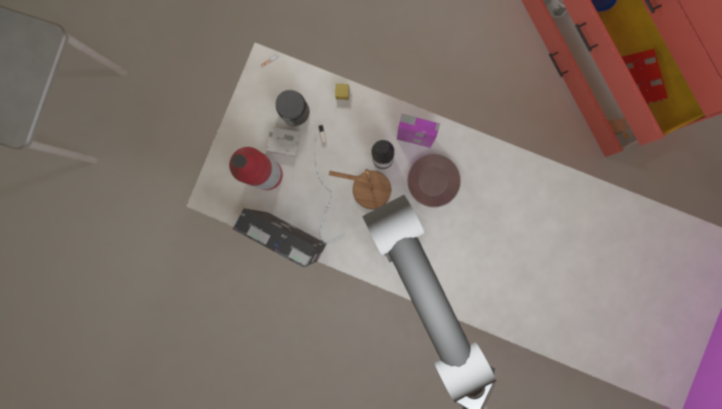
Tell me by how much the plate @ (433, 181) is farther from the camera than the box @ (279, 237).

0.26 metres, approximately.

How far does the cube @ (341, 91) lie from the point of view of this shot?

Its depth is about 1.53 metres.

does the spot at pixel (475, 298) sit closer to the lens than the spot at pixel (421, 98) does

yes

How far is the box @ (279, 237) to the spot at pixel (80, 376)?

Close to 1.49 metres.

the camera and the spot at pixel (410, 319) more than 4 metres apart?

no

